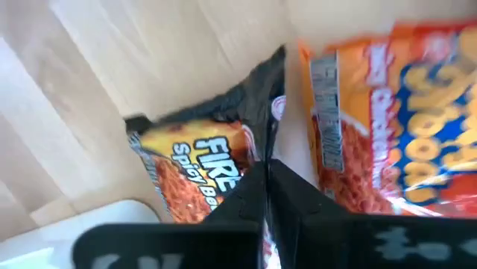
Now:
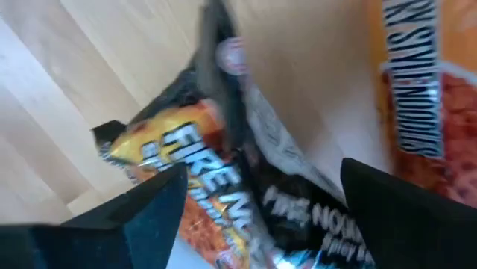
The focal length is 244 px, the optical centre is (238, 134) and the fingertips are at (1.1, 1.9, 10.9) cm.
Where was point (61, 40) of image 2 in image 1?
[61, 63]
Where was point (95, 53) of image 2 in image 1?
[92, 77]
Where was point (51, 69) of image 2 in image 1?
[44, 85]
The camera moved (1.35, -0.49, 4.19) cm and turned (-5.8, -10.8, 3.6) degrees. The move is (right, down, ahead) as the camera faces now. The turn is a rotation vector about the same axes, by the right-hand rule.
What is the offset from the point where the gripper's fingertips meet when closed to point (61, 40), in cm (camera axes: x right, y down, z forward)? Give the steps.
Same point in image 1: (61, 63)
Lens distortion: small
Without the rotation = (61, 63) rotated by (5.8, 10.8, -3.6) degrees = (115, 54)
Shift in x = 115 - 61 = 54 px
Pixels from centre = 115 - 238 = -123 px
Depth = (focal length * move right - pixels from centre * move ahead) / shift = (244 * 1.35 - (-123) * 4.19) / 54 = (329.4 - (-515.37)) / 54 = 844.77 / 54 = 15.6 cm
Right of the camera ≈ -11.5 cm
Down from the camera ≈ -6.1 cm
From the fingertips = (right, down, depth) - fingertips = (-11.5, -6.1, 15.6) - (1.1, 1.9, 10.9) = (-12.6, -8.0, 4.7) cm
Between the fingers? no
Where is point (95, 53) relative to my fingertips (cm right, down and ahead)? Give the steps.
Same point in image 1: (92, 77)
Lens distortion: small
Without the rotation = (92, 77) rotated by (5.8, 10.8, -3.6) degrees = (142, 64)
Shift in x = 142 - 95 = 47 px
Pixels from centre = 142 - 238 = -96 px
Depth = (focal length * move right - pixels from centre * move ahead) / shift = (244 * 1.35 - (-96) * 4.19) / 47 = (329.4 - (-402.24)) / 47 = 731.64 / 47 = 15.6 cm
Right of the camera = (x - centre x) * depth / focal length = (95 - 238) * 15.6 / 244 = -9.1 cm
Down from the camera = (y - centre y) * depth / focal length = (53 - 134) * 15.6 / 244 = -5.2 cm
From the fingertips = (right, down, depth) - fingertips = (-9.1, -5.2, 15.6) - (1.1, 1.9, 10.9) = (-10.2, -7.1, 4.7) cm
Between the fingers? no
